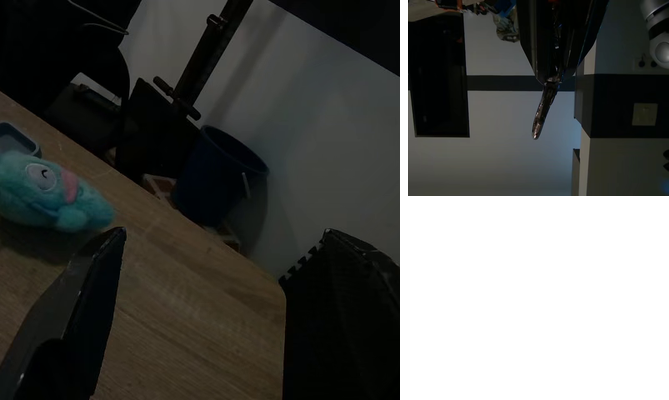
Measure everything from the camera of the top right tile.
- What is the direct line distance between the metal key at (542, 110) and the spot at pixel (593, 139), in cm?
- approx. 51.5 centimeters
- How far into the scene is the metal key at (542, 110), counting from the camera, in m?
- approx. 0.096 meters
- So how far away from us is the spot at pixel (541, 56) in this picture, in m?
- approx. 0.077 meters
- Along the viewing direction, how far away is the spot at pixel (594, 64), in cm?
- approx. 53.0 centimeters
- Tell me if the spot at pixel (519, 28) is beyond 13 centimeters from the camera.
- no
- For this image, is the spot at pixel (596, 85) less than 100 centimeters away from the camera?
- yes
